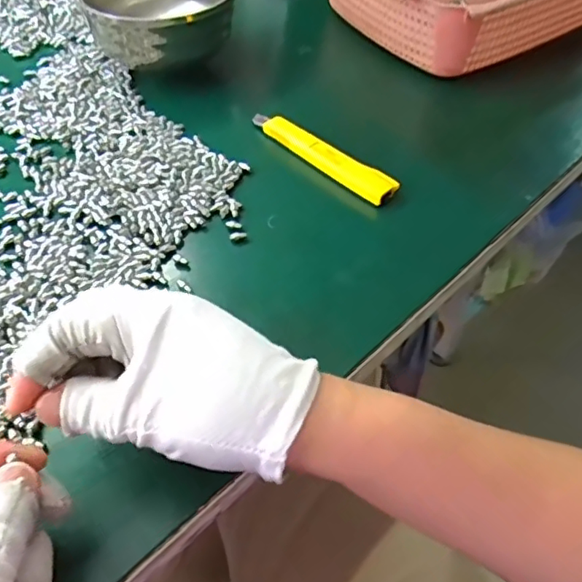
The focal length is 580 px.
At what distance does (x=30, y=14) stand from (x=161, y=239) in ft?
1.048

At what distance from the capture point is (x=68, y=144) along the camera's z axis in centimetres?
41.3

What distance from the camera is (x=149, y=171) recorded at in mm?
392

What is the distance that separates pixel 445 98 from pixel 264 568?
0.403 m

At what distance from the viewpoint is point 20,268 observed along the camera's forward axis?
33.6 cm

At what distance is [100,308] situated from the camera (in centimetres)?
23.5

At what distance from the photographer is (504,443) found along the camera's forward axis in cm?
26.5

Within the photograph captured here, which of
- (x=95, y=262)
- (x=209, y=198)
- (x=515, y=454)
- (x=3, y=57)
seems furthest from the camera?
(x=3, y=57)

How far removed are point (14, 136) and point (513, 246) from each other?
69.0 centimetres

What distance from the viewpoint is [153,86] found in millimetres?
483

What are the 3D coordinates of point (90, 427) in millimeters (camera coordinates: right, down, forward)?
(-79, 54, 230)

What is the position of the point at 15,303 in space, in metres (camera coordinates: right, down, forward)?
(-0.150, 0.007, 0.315)

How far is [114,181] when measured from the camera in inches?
15.14

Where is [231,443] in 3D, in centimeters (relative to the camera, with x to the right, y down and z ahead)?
(-2.3, 5.9, 22.3)

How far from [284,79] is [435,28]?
0.235 metres

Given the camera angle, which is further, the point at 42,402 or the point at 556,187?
the point at 556,187

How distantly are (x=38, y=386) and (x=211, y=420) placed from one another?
2.79 inches

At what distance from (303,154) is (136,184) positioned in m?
0.116

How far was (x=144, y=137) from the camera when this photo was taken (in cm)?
41.8

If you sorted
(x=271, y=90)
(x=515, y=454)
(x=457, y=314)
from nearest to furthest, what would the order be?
(x=515, y=454)
(x=271, y=90)
(x=457, y=314)

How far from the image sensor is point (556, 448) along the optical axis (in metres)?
0.281

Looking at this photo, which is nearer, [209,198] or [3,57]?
[209,198]

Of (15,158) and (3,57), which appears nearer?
(15,158)
